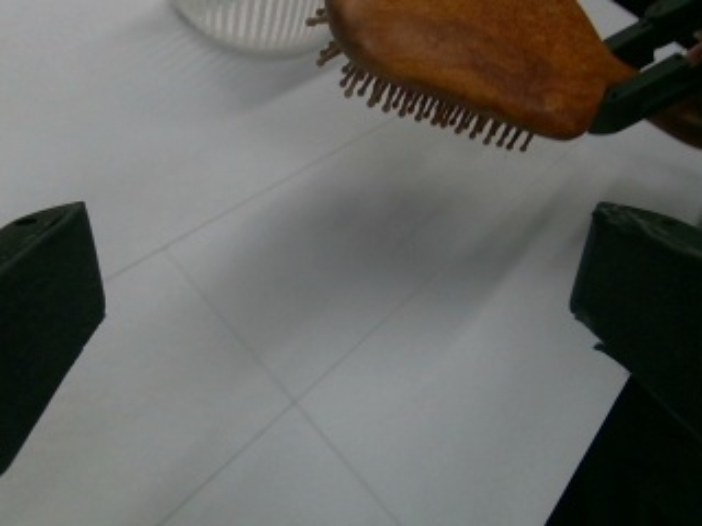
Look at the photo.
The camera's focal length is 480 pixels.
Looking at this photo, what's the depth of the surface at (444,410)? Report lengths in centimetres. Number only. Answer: 22.3
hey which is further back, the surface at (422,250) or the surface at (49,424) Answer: surface at (422,250)
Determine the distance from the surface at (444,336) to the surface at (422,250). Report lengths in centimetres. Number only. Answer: 5.0
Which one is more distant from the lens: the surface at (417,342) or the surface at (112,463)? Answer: surface at (417,342)
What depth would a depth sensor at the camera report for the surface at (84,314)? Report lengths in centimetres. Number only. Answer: 7.9
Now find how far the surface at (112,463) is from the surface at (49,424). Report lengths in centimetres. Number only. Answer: 2.8
